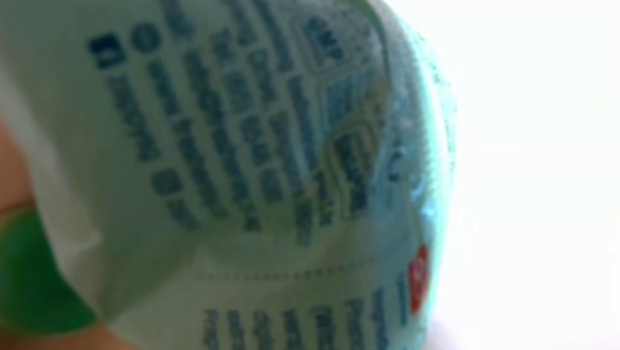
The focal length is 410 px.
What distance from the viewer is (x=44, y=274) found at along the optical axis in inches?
7.53

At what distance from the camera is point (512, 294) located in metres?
0.403

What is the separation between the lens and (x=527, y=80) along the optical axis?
1.081 feet

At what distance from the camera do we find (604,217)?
0.342 m

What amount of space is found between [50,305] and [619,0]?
1.304 ft

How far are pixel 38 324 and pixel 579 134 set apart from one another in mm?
386

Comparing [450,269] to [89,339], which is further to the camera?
[450,269]

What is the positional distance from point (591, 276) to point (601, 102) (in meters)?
0.153

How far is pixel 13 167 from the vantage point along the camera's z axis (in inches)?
10.12

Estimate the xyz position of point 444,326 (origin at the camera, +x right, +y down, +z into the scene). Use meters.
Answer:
(0.146, 0.166, 0.454)

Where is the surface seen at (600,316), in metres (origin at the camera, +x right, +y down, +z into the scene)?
(0.257, 0.125, 0.374)

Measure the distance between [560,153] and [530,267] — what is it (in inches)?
4.45

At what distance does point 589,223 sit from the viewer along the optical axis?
349 mm

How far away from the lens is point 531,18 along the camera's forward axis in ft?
1.025

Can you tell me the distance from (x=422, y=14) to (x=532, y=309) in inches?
11.53

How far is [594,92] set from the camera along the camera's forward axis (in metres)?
0.313

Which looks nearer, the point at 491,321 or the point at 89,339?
the point at 89,339

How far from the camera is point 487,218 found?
1.266 feet

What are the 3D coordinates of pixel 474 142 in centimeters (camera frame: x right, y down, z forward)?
(14.3, -2.9, 36.6)

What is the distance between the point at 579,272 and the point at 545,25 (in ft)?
0.698
